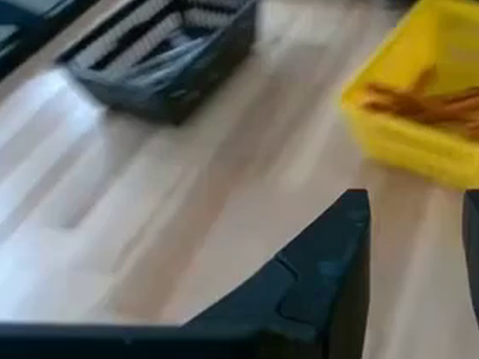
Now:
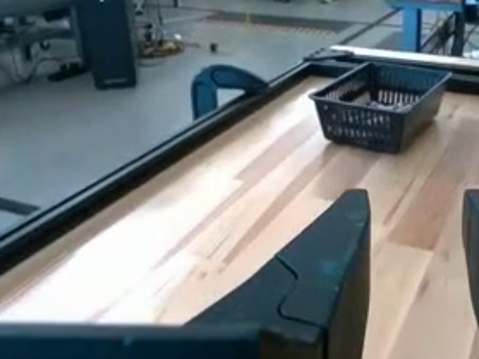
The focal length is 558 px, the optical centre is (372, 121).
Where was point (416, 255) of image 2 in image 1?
hidden
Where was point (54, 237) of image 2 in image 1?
out of view
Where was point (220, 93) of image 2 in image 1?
out of view
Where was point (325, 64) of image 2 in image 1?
out of view
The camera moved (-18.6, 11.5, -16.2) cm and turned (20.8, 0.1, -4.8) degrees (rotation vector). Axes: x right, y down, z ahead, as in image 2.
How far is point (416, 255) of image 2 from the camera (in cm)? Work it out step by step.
Same point in image 1: hidden, so can't triangulate
Estimated depth ~ 41.6 cm
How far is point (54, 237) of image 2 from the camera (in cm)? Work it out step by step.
Same point in image 1: out of view, so can't triangulate
Estimated depth ~ 42.7 cm
